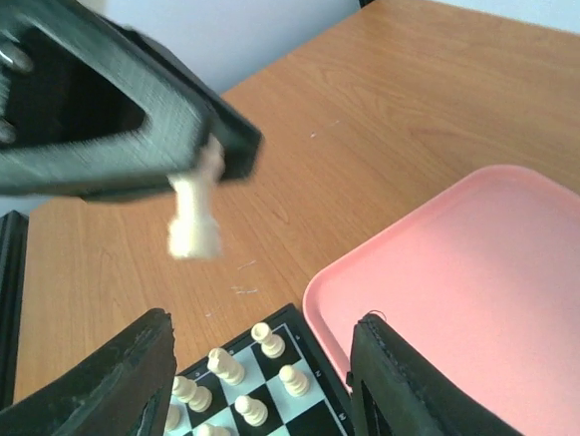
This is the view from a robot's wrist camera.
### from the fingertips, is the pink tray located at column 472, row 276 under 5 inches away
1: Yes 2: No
2: No

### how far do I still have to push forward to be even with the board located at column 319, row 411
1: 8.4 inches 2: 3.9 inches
2: 3.9 inches

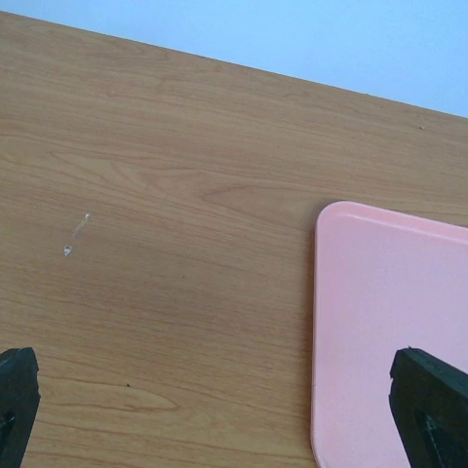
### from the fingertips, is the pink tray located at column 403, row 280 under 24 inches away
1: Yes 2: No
1: Yes

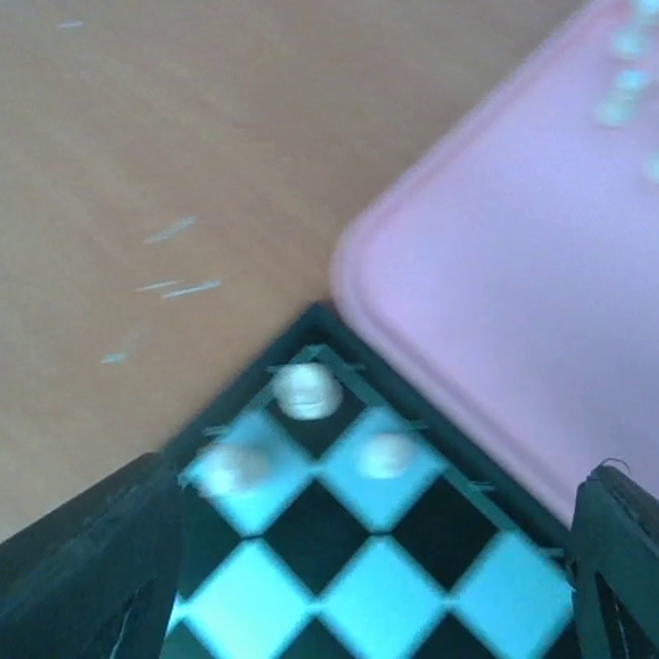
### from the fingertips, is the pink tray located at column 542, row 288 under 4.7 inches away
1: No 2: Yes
1: No

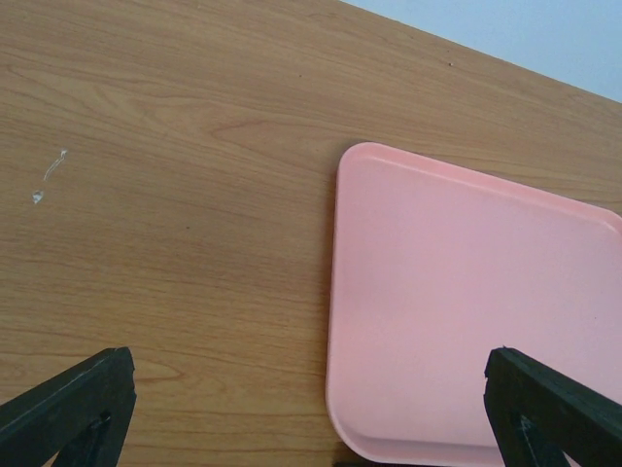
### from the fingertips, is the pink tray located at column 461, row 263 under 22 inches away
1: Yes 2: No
1: Yes

